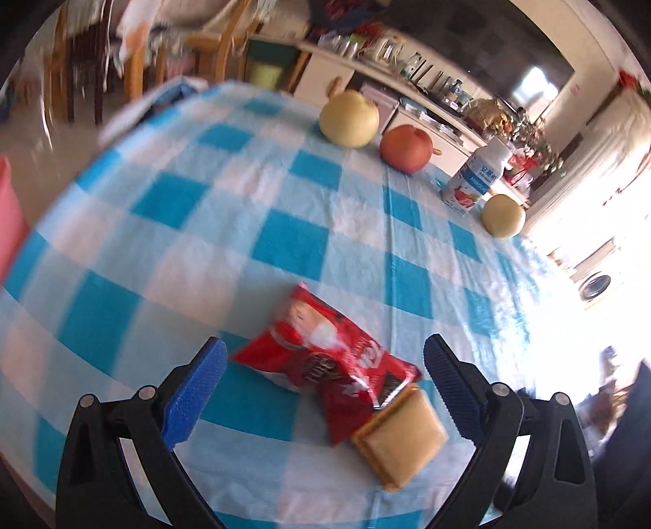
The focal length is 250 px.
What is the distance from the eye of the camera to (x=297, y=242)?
201 mm

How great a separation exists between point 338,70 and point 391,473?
1.480 meters

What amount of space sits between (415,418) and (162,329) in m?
0.175

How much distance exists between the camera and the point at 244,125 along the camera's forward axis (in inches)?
10.51

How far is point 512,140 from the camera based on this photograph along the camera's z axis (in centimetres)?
118.9

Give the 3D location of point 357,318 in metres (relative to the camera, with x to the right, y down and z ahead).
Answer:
(0.023, 0.036, 0.185)

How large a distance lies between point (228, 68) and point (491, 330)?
6.162 feet

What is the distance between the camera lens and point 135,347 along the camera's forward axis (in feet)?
0.365

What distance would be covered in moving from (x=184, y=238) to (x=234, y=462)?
0.153 metres

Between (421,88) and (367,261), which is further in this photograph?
(421,88)

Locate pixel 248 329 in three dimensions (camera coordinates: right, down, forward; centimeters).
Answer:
(-4.9, 3.8, 14.9)

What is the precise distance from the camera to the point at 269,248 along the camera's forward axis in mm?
187

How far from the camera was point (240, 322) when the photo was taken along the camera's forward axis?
0.150 meters

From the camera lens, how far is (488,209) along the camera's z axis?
0.364 metres

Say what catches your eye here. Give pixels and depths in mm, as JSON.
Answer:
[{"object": "red apple", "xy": [407, 149], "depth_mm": 309}, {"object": "yellow pear", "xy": [350, 118], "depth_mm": 274}, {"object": "white yogurt bottle", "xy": [476, 179], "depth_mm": 307}, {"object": "torn red snack wrapper", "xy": [326, 354], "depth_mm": 124}, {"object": "tan sandwich biscuit", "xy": [403, 440], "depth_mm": 132}, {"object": "blue-checked tablecloth", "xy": [285, 244], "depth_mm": 195}]

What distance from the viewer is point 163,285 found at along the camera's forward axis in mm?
139

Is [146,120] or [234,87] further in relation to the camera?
[234,87]

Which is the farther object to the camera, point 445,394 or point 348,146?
point 348,146
